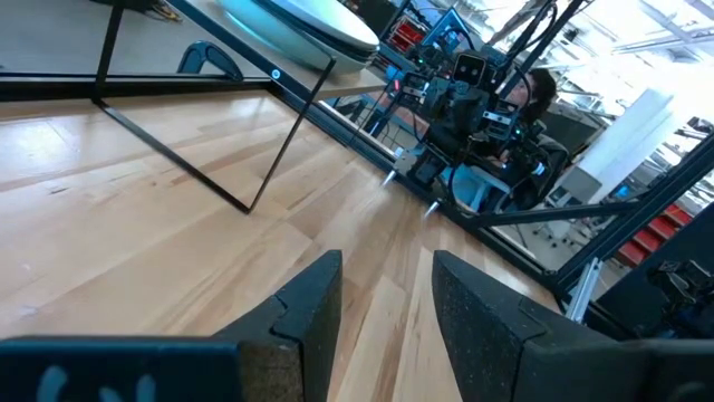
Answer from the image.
For this image, is the spot at pixel (212, 174) less than 20 centimetres away from the camera?
=> no
Depth check: is the spot at pixel (605, 78) in front of the spot at pixel (104, 156) from the camera's point of view?
=> no
From this vantage point, how far off is the spot at pixel (602, 176) in cm? Digits only.
=> 364.3
